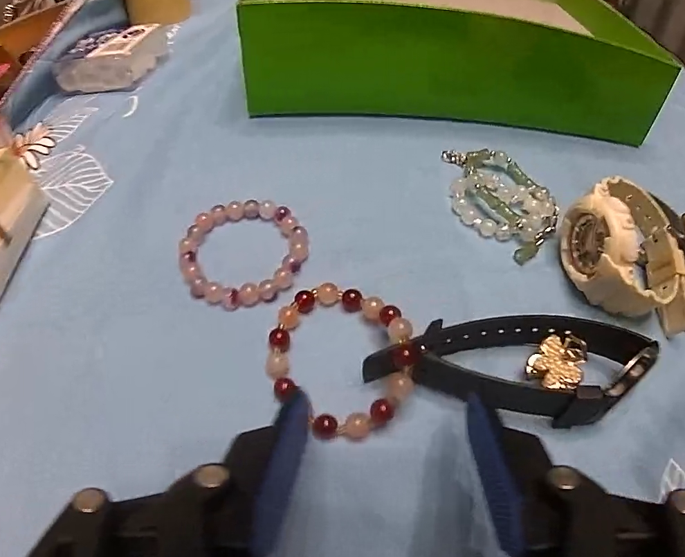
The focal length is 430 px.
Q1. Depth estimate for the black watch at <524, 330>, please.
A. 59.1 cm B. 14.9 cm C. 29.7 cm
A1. B

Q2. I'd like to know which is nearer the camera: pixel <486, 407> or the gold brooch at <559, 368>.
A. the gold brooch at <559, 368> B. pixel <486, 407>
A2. B

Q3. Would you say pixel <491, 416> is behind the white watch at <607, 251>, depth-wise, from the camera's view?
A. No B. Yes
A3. A

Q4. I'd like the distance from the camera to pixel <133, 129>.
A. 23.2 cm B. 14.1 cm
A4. A

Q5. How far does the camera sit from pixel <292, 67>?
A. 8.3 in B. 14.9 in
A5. A

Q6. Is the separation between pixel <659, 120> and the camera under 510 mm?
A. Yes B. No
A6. A

